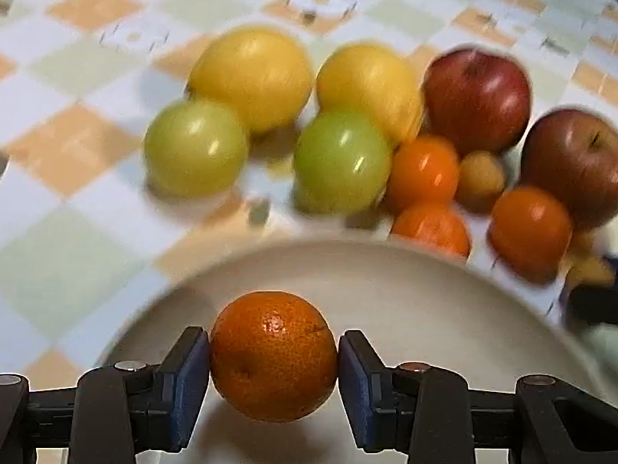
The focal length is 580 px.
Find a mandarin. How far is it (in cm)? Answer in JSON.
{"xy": [273, 353], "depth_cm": 14.7}
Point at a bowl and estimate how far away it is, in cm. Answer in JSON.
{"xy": [436, 271], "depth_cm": 22.7}
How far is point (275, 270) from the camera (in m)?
0.221
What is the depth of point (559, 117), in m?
0.265
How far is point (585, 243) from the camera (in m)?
0.282
